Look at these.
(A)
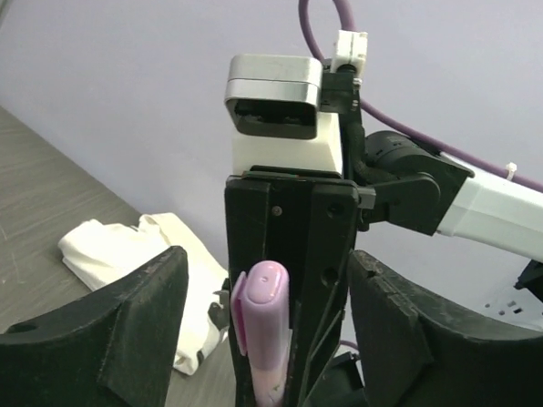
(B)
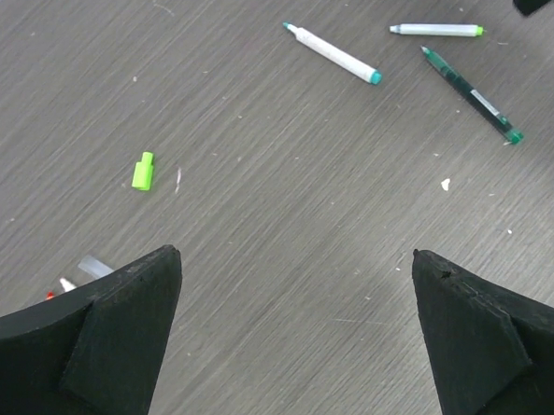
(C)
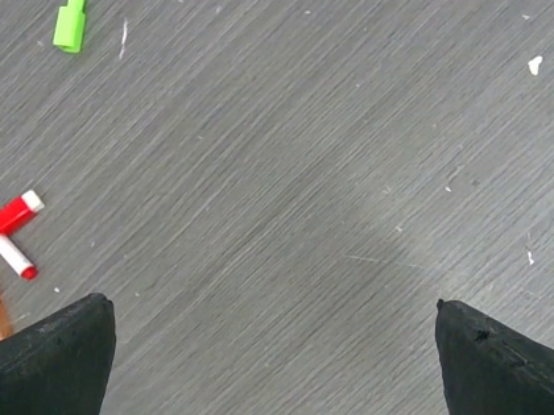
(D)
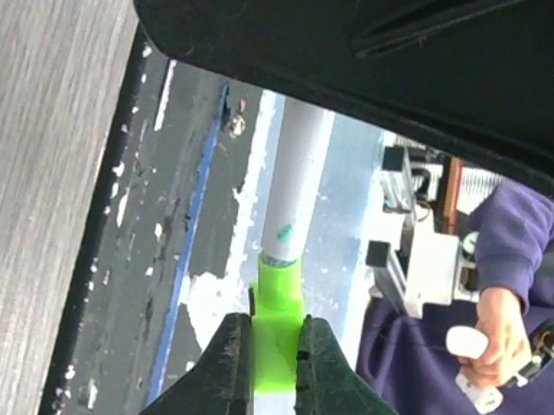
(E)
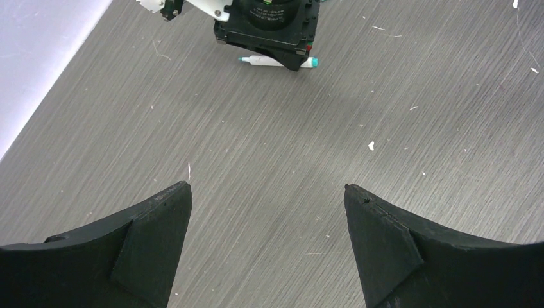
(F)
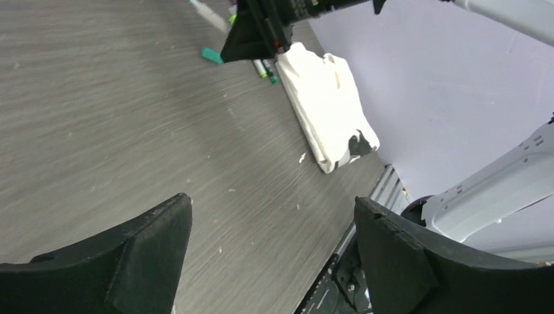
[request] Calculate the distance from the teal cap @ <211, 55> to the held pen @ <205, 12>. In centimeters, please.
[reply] 8.4
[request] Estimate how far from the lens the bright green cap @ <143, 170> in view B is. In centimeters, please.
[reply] 38.1
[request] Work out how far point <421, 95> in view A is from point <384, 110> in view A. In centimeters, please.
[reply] 6.1
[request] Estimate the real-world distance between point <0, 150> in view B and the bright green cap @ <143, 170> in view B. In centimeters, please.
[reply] 17.4
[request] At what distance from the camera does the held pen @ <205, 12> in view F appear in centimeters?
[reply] 47.2
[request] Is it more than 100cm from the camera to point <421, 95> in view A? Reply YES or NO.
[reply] NO
